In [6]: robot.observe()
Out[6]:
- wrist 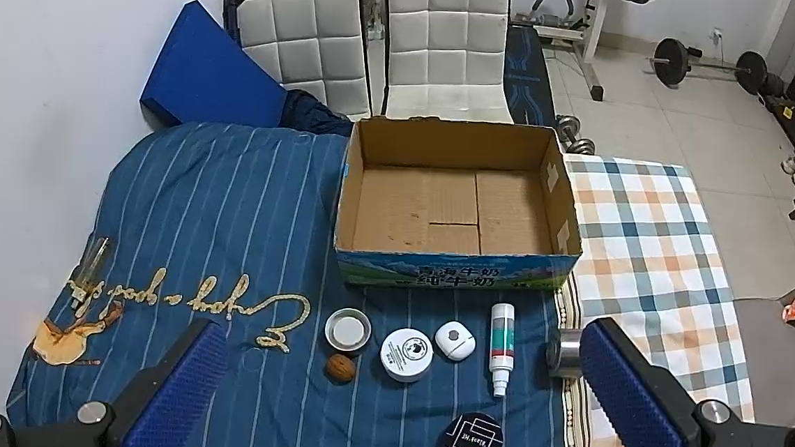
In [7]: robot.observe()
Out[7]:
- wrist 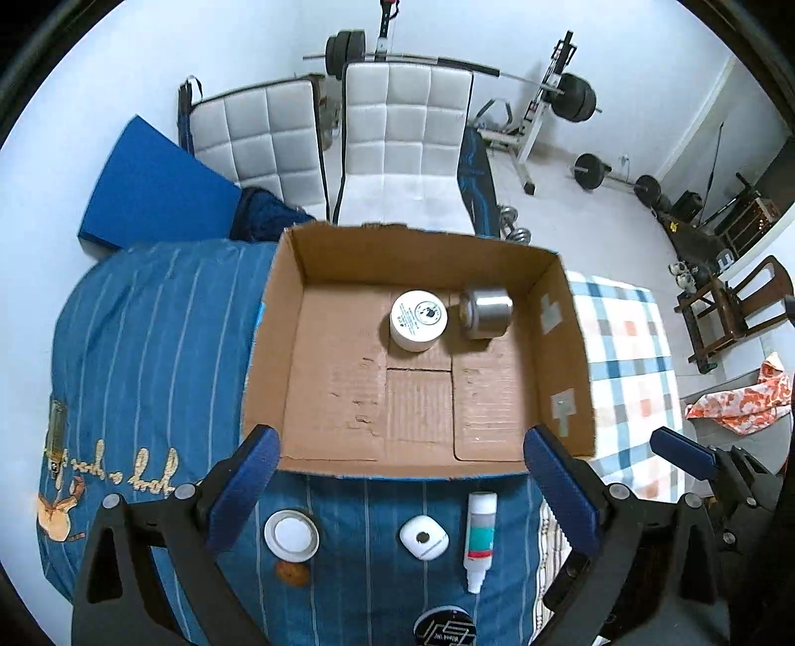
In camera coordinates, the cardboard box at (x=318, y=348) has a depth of 37.2 cm.
